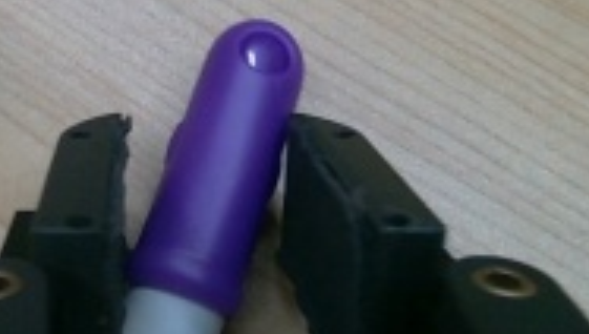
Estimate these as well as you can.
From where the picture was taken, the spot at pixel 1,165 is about 10.8cm away.
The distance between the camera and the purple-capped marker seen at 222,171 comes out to 8.8cm.
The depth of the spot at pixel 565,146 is 13.0cm.
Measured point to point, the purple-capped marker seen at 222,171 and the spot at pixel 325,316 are 2.1cm apart.
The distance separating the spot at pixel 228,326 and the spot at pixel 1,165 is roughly 4.6cm.
